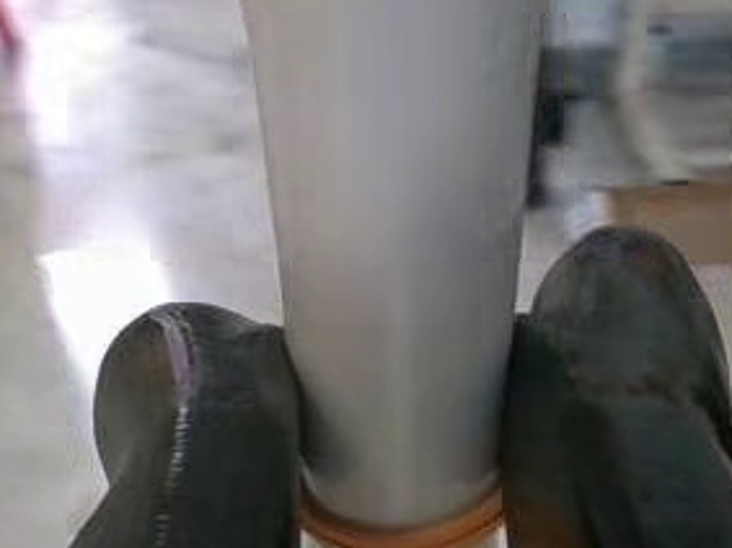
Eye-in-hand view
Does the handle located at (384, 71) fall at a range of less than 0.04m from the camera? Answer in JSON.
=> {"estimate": false}
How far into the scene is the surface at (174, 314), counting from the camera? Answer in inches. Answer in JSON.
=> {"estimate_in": 3.9}
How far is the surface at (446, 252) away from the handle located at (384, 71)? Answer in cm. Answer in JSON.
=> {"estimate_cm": 1.6}
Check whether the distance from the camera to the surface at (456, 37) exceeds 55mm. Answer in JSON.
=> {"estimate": true}
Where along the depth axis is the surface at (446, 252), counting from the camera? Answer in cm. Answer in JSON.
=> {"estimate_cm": 8.2}
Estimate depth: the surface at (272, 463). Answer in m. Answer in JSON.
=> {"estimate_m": 0.074}
